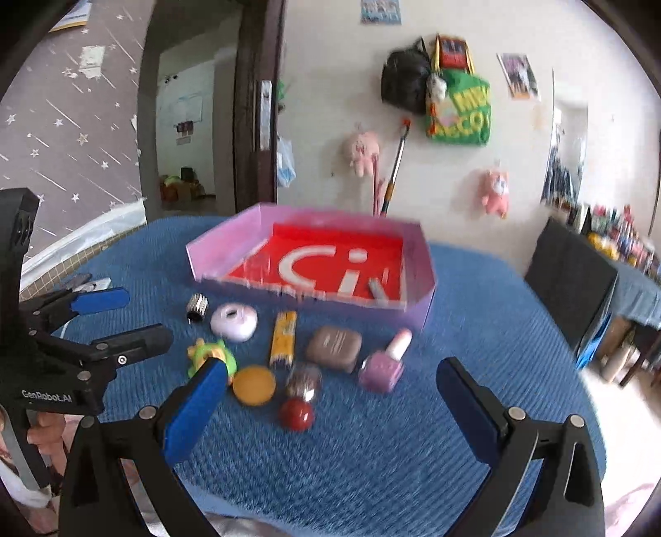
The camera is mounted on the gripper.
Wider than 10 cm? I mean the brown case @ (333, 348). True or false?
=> false
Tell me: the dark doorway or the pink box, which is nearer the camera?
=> the pink box
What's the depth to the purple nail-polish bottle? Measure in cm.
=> about 21.8 cm
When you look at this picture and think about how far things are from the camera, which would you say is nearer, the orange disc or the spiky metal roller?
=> the orange disc
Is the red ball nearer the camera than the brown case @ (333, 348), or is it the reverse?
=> the red ball
